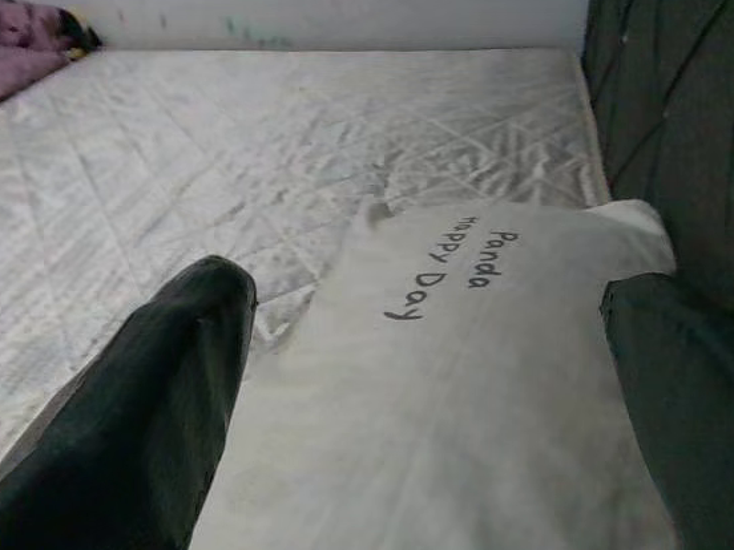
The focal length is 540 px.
Would you say the spot at (395, 225) or the spot at (471, 76) is farther from the camera? spot at (471, 76)
What's the distance from my viewpoint to the spot at (53, 308)? I need it in mm. Number only. 692
Distance from the spot at (212, 187) to the spot at (404, 303)? I need it in mm. Number only. 573
Estimate the distance from the camera to the spot at (212, 187). I need it in mm. Number only. 876
Does the camera see the spot at (404, 303) from a shorter distance than the spot at (407, 109)? Yes or no? yes
